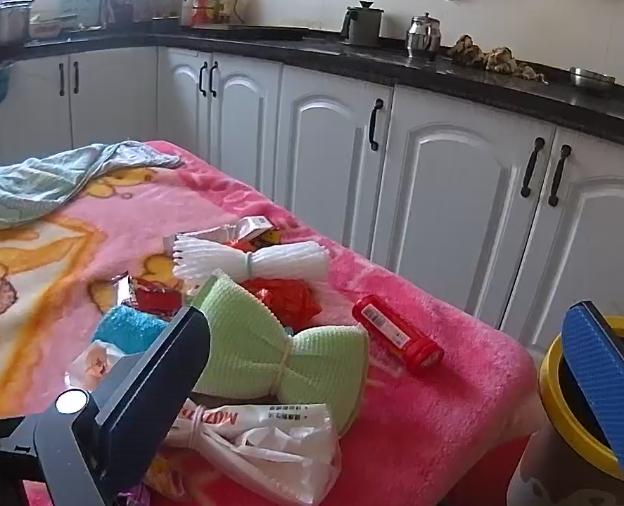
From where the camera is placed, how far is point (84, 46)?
56.06 inches

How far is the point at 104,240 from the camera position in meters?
0.494

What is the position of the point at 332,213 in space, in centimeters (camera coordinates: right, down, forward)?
(5.8, -11.1, 123.2)

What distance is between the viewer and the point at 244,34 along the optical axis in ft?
4.499

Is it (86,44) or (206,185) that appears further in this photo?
(86,44)

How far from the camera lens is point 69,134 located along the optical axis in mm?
1532

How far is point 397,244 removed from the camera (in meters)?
1.102

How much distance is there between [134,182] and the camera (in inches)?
25.79

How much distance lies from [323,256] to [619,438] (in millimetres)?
311

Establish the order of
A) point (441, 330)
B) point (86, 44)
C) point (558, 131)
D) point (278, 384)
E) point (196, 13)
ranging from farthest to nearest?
1. point (196, 13)
2. point (86, 44)
3. point (558, 131)
4. point (441, 330)
5. point (278, 384)

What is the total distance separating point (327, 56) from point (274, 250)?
83.1 cm

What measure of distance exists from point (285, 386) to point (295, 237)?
0.940ft

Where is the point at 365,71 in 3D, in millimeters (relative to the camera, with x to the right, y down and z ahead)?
(122, -436, 974)

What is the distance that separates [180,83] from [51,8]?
2.972 feet

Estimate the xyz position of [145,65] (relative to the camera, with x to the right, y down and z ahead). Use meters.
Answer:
(-0.751, -0.774, 1.657)

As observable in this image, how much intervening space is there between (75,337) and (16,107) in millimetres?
1469

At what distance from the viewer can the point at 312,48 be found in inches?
42.80

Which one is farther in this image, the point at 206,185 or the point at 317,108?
the point at 317,108

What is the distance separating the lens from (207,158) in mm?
1620

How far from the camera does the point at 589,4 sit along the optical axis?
94.9 cm

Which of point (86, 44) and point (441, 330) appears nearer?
point (441, 330)

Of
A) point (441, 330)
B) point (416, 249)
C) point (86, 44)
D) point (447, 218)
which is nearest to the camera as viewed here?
point (441, 330)

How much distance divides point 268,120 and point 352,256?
90.5 centimetres
